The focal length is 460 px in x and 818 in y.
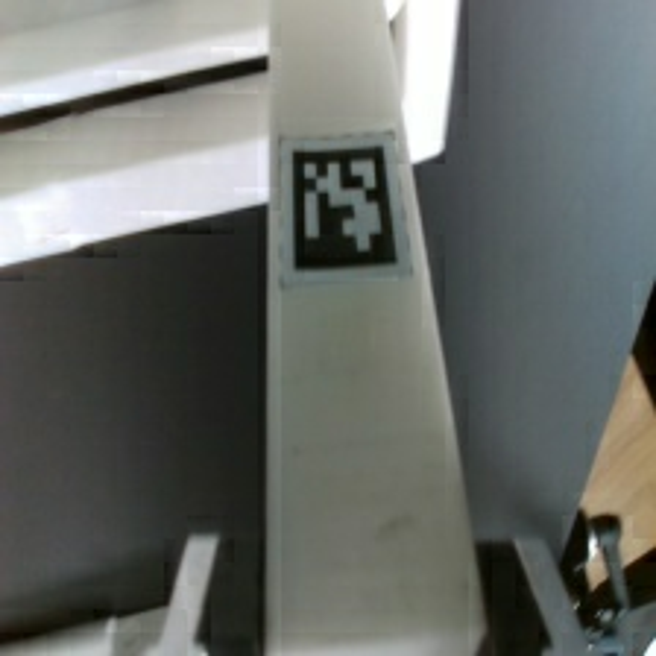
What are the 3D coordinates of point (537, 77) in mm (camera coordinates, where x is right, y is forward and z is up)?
(107, 244, 72)

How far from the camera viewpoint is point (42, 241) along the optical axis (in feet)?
0.698

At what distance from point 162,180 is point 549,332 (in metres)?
0.266

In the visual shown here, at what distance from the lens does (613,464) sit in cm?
220.2

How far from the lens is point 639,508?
2401mm

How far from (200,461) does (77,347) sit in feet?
0.318

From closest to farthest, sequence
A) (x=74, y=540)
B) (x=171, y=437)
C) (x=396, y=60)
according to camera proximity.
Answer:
1. (x=396, y=60)
2. (x=171, y=437)
3. (x=74, y=540)

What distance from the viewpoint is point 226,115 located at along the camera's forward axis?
210 mm

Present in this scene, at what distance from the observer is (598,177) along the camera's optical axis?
0.277 meters

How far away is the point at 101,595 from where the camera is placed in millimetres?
401

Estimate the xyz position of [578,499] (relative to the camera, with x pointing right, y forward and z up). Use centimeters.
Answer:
(23.6, 44.6, -9.5)

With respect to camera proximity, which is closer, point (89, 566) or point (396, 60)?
point (396, 60)

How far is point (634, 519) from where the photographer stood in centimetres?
244.5

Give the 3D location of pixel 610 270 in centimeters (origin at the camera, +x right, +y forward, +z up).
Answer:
(18.8, 31.4, 2.0)

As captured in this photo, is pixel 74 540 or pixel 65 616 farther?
pixel 65 616

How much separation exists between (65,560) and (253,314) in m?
0.215

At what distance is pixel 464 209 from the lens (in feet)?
0.902

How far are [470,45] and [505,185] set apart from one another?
61mm

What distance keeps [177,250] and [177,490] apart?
136mm

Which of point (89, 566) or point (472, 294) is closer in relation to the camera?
point (472, 294)

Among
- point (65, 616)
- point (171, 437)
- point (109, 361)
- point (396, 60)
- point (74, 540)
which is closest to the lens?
point (396, 60)

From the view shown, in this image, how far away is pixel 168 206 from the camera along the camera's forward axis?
0.694 ft

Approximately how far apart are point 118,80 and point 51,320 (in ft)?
0.408
